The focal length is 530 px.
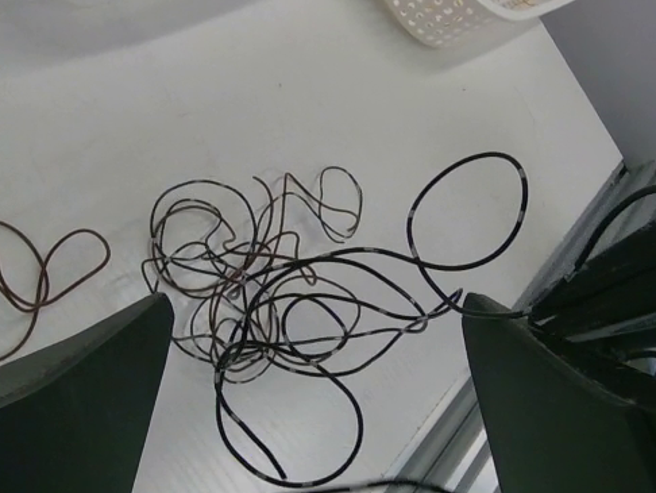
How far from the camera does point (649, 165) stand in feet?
2.325

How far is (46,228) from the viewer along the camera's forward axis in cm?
27.5

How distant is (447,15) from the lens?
443 millimetres

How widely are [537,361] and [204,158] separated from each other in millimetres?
278

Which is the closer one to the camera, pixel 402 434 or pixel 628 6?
pixel 402 434

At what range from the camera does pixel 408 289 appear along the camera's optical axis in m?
0.402

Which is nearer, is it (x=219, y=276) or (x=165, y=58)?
(x=219, y=276)

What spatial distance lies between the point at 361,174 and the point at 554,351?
318mm

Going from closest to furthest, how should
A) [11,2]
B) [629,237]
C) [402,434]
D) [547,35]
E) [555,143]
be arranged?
[629,237] → [11,2] → [402,434] → [555,143] → [547,35]

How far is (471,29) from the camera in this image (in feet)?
1.493

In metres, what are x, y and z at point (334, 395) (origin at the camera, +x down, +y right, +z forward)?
(0.096, 0.004, 0.342)

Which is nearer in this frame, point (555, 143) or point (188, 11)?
point (188, 11)

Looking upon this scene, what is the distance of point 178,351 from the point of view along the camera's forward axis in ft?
0.967

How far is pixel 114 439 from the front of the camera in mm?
108

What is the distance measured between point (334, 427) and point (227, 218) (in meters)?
0.149

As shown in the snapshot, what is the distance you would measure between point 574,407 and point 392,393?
0.293 meters

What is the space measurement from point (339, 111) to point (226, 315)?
190mm

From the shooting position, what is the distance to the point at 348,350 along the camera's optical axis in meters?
0.358

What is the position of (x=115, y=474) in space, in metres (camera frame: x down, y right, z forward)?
(0.048, -0.045, 0.109)

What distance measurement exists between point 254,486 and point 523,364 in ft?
0.775

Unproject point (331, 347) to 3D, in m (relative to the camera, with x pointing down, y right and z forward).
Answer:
(0.067, 0.002, 0.351)

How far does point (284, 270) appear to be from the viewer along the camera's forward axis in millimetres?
346

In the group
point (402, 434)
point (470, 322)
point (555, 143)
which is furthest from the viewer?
point (555, 143)
